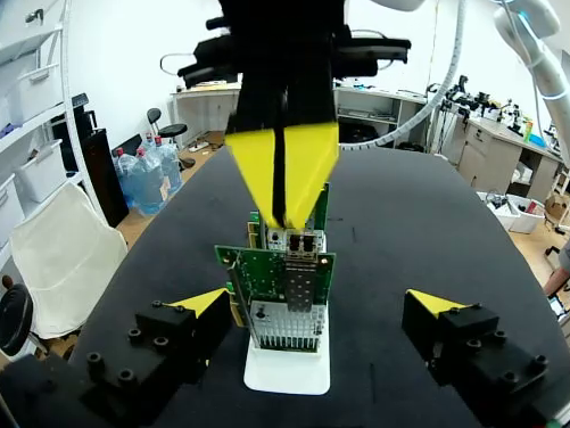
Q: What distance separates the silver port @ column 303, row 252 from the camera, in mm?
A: 117 millimetres.
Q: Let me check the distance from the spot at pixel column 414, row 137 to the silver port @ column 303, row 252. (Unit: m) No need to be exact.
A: 2.94 metres.
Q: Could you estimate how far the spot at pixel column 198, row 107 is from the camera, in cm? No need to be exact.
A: 293 centimetres.
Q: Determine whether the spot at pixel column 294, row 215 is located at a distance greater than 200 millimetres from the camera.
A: No.
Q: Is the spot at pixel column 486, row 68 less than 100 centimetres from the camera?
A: No.
